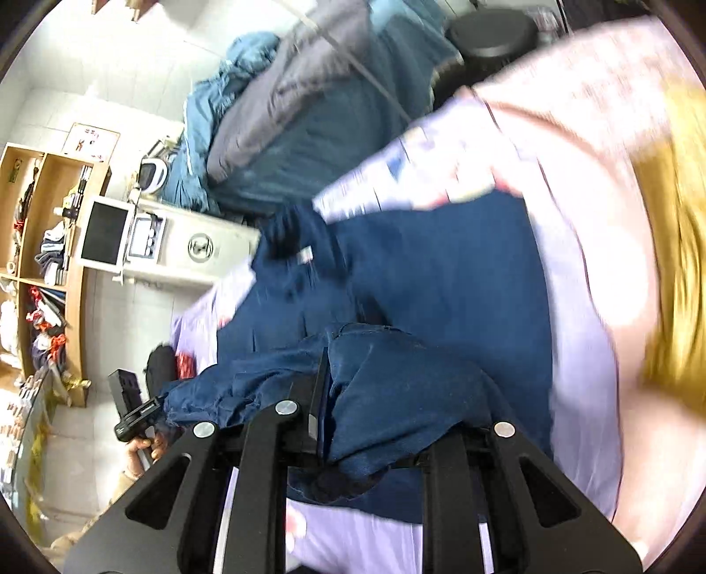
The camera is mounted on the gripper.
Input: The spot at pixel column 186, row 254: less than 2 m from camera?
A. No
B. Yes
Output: B.
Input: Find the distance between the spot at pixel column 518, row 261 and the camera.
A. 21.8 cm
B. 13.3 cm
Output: A.
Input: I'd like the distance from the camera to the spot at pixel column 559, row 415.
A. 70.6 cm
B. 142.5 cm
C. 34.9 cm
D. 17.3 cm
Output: D.
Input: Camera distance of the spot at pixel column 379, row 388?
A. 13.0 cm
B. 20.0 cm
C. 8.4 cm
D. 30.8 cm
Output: C.
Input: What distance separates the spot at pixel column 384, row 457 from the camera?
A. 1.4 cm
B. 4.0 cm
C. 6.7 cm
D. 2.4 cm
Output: C.
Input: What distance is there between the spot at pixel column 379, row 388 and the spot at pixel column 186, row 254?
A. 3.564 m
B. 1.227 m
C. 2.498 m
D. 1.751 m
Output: D.
